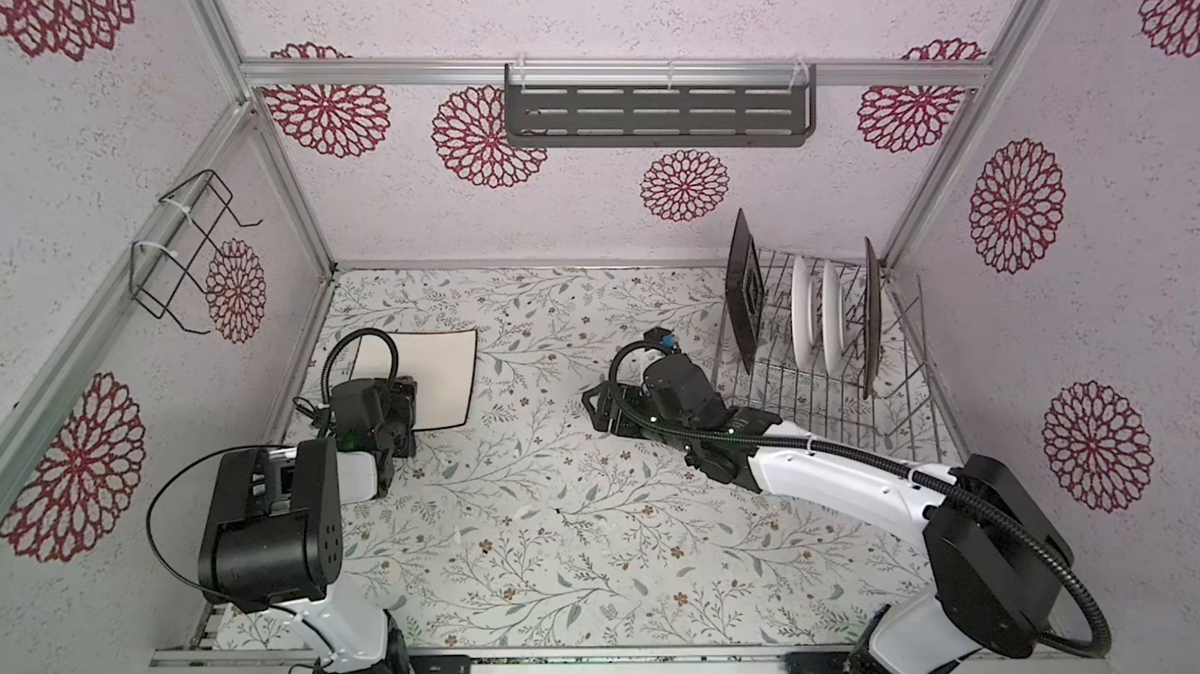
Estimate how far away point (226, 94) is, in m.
0.939
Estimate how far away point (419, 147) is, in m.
1.061
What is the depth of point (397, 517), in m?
0.904
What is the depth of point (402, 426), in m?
0.879
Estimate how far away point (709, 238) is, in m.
1.239
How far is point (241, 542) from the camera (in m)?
0.471
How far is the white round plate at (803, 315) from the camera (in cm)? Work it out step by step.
Real size ≈ 17.9 cm
Endpoints: (803, 261), (803, 369)
Size in the image = 369 - 261 = 108 px
Focal length ≈ 600 px
Distance = focal length × real size / size in the image = 600 × 17.9 / 108 = 99.4 cm
